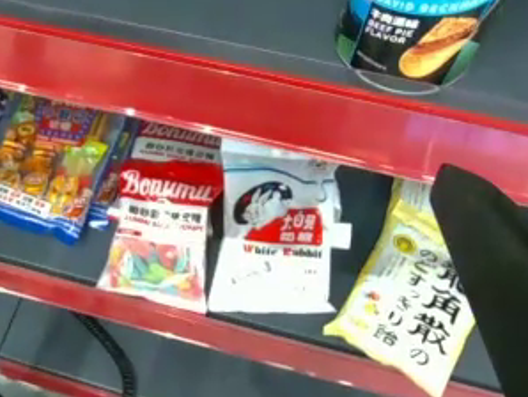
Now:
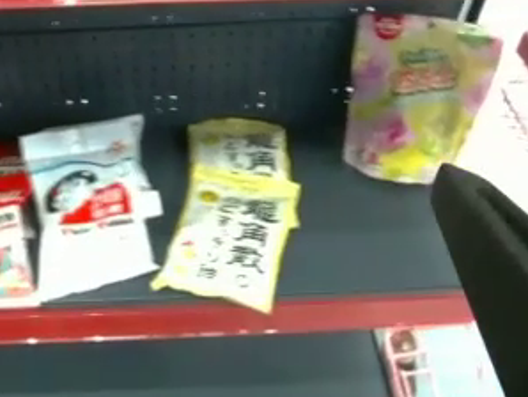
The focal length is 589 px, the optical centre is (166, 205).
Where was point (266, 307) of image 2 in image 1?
[437, 394]
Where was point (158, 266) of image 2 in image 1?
[334, 310]
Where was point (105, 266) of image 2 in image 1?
[280, 295]
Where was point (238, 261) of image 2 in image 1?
[421, 333]
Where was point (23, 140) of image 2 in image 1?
[222, 131]
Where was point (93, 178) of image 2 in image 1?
[288, 194]
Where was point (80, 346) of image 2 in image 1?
hidden
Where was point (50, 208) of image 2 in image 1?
[238, 217]
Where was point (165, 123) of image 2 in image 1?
hidden
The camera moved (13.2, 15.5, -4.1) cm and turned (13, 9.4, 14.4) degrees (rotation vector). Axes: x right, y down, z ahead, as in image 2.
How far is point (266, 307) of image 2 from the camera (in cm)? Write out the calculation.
Match in image 1: (437, 394)
Lens distortion: small
Corrected for the turn = (437, 394) rotated by (-13, -9.4, -14.4) degrees = (401, 469)
Disparity in y = 469 - 307 = 162 px
Pixels from centre = 469 - 205 = 264 px
Depth = (focal length × move down - pixels from centre × move ahead) / disparity = (589 × 15.5 - 264 × (-4.1)) / 162 = (9129.5 - (-1082.4)) / 162 = 10211.9 / 162 = 63.0 cm
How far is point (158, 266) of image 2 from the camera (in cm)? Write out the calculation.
Match in image 1: (334, 310)
Lens distortion: small
Corrected for the turn = (334, 310) rotated by (-13, -9.4, -14.4) degrees = (279, 413)
Disparity in y = 413 - 266 = 147 px
Pixels from centre = 413 - 205 = 208 px
Depth = (focal length × move down - pixels from centre × move ahead) / disparity = (589 × 15.5 - 208 × (-4.1)) / 147 = (9129.5 - (-852.8)) / 147 = 9982.3 / 147 = 67.9 cm
